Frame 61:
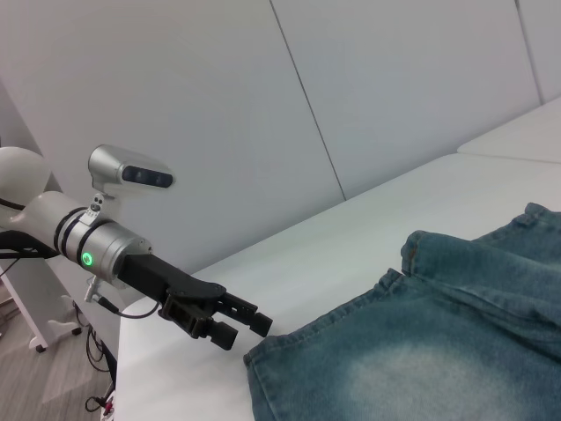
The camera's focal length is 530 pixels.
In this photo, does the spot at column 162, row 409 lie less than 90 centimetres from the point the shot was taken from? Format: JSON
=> {"answer": true}
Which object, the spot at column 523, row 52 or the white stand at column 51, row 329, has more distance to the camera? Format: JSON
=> {"answer": "white stand at column 51, row 329"}
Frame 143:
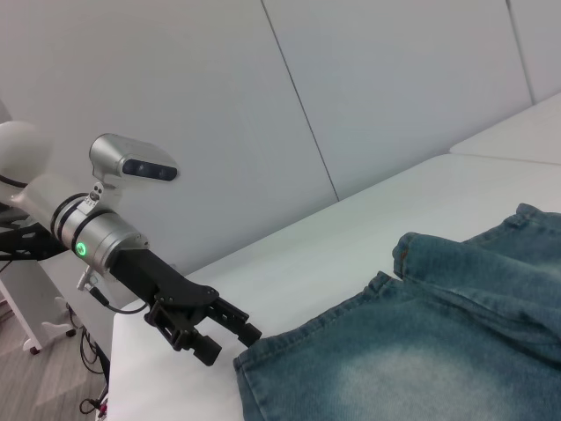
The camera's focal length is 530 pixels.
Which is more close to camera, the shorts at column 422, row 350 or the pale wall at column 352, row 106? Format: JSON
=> {"answer": "shorts"}
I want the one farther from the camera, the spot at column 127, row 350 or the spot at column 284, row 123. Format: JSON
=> {"answer": "spot at column 284, row 123"}
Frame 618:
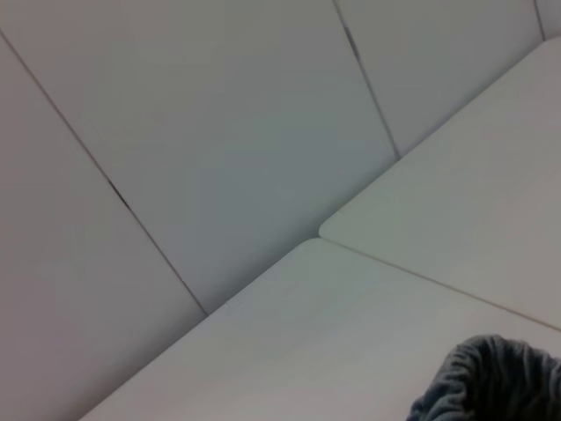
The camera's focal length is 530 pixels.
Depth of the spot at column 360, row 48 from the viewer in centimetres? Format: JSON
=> {"answer_cm": 77.6}
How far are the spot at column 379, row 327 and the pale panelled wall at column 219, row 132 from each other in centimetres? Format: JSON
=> {"answer_cm": 32.6}
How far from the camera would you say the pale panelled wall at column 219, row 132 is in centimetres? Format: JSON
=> {"answer_cm": 70.7}
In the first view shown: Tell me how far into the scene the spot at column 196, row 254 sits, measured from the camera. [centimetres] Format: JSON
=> {"answer_cm": 87.3}
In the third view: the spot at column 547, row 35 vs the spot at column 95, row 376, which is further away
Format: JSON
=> {"answer": "spot at column 547, row 35"}
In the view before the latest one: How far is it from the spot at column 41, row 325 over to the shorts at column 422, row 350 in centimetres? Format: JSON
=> {"answer_cm": 277.8}
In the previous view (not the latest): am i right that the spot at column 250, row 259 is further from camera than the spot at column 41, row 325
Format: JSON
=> {"answer": false}
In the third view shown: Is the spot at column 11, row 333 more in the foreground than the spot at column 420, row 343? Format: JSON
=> {"answer": false}
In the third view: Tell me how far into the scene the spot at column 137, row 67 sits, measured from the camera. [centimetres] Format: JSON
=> {"answer_cm": 64.0}
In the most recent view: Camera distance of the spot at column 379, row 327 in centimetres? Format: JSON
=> {"answer_cm": 56.3}
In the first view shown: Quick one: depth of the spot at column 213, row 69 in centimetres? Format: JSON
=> {"answer_cm": 80.9}
